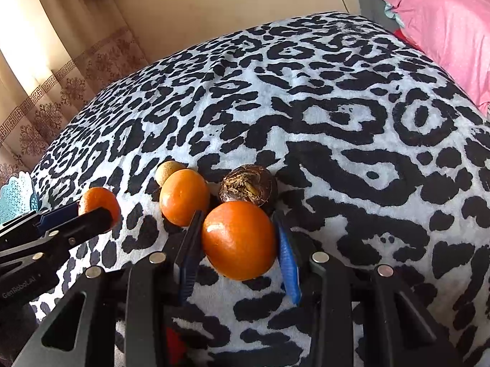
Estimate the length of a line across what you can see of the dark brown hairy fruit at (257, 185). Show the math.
True size ≈ 3.9 cm
Opposite edges: (222, 180), (277, 189)
Size in pixels = √((277 - 222)² + (189 - 180)²) = 56 px
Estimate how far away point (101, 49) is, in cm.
106.2
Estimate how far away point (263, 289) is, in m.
0.12
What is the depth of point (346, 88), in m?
0.20
